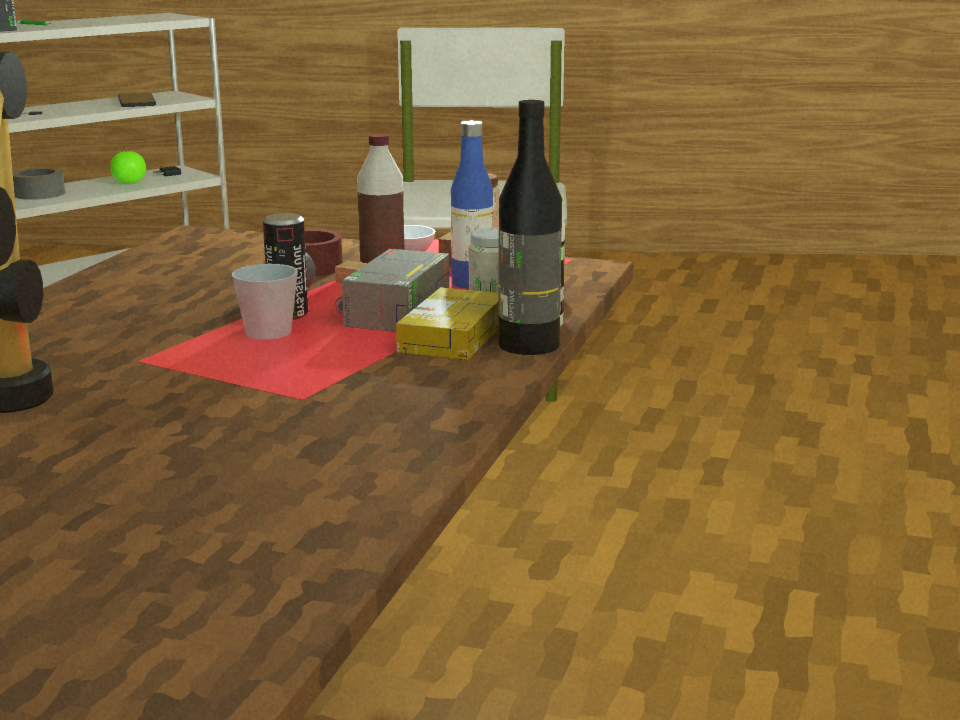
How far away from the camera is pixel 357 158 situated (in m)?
4.393

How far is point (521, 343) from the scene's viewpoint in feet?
5.146

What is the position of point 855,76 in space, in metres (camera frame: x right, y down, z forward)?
(1.229, -0.928, 4.216)

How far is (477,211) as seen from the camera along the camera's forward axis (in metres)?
1.797

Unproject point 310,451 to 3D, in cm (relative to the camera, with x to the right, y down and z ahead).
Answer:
(-17.1, 9.3, 130.2)

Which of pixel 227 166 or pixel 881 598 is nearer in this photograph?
pixel 881 598

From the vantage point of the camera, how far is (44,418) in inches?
54.60

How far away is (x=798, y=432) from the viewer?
9.723ft

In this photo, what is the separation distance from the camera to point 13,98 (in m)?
1.341

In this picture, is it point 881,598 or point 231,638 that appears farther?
point 881,598

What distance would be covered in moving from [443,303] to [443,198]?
1.577 m

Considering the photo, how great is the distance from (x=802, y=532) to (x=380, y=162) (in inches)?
46.42

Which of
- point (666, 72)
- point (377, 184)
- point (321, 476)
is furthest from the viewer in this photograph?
point (666, 72)

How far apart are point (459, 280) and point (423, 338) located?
0.955 ft

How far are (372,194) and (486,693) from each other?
0.788 meters

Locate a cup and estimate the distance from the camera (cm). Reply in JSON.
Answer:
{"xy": [266, 299], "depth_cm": 160.2}

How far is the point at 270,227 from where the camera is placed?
65.31 inches

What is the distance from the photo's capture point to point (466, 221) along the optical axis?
5.912 ft
